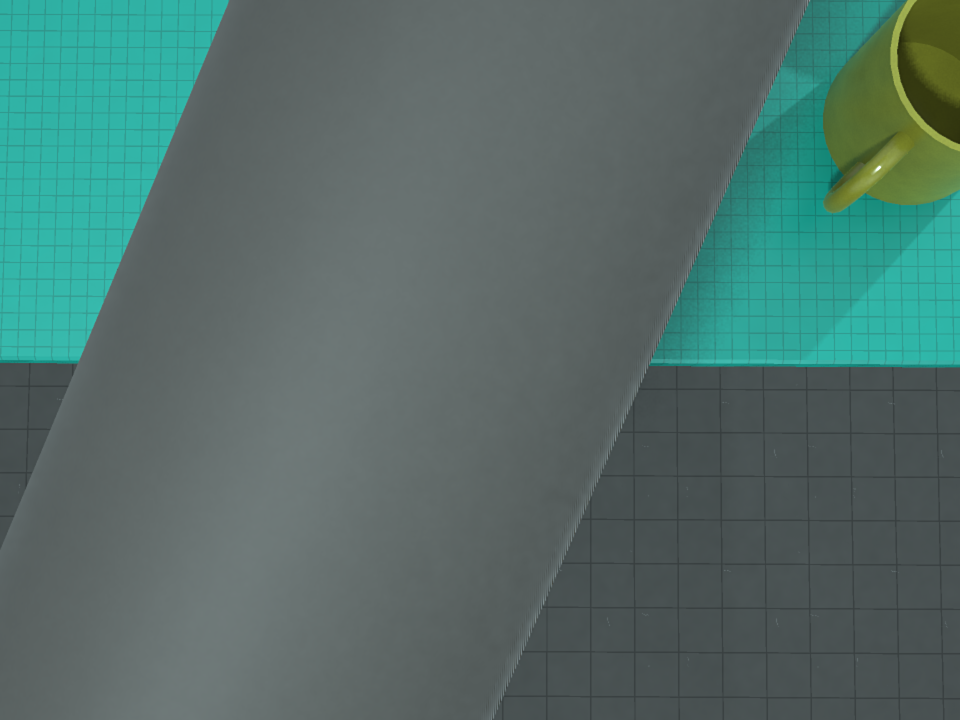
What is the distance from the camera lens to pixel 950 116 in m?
0.631

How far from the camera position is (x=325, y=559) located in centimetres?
15.3

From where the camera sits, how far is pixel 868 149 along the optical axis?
0.587 metres

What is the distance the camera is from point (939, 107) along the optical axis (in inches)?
24.86

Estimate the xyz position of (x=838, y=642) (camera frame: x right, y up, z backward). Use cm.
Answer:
(46.1, -36.3, -153.1)

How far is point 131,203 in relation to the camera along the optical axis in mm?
633

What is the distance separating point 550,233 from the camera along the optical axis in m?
0.155

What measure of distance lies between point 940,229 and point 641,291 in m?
0.516

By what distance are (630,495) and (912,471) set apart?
368 mm

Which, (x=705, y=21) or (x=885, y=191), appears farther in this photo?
(x=885, y=191)

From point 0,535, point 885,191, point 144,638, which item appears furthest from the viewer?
point 0,535

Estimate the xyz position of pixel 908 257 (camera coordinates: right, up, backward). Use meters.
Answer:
(0.227, 0.054, -0.630)

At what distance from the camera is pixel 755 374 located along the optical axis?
1556 millimetres

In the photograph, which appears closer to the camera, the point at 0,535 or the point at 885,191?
the point at 885,191

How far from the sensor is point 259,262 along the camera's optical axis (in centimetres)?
15.4

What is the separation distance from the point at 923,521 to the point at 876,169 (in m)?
1.114

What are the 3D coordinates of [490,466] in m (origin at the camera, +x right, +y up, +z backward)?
(0.001, -0.014, -0.159)

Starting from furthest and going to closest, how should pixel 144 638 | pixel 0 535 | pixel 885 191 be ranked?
pixel 0 535, pixel 885 191, pixel 144 638

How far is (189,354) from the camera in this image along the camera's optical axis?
0.157 meters

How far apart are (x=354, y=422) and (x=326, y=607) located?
2.4cm

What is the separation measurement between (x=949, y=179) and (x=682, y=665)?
3.518 feet

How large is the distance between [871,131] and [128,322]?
48.2cm

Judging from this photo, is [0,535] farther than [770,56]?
Yes
